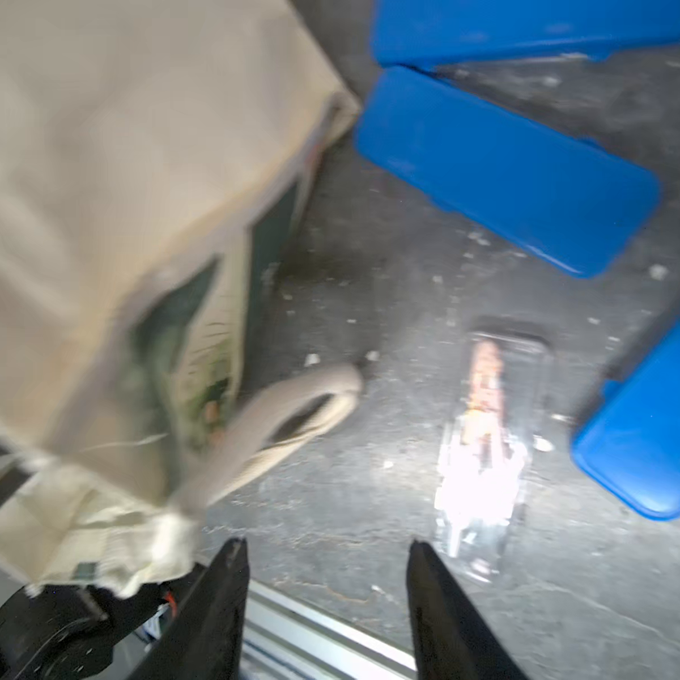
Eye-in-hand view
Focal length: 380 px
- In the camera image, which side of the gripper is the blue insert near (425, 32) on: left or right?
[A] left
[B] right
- B
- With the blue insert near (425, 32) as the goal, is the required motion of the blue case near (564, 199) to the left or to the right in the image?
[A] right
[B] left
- B
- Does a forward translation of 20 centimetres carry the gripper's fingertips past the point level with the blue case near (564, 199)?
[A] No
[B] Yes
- B
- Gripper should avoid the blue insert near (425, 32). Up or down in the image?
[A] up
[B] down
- B
